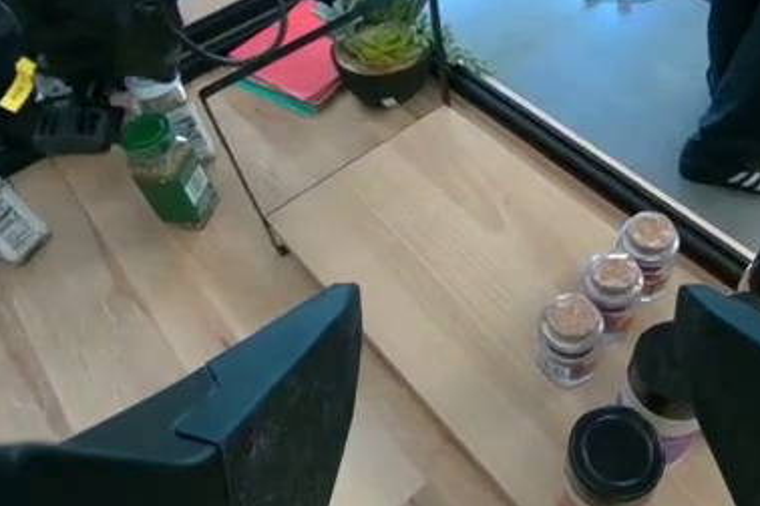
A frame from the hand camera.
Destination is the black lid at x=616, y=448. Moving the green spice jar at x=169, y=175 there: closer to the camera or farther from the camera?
closer
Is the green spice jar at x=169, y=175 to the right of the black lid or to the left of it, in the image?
left
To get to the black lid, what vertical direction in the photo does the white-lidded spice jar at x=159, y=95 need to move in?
down
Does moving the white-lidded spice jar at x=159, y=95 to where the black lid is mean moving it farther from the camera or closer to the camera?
closer
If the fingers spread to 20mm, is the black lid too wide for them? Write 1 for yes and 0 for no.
1
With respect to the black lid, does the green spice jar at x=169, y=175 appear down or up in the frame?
up
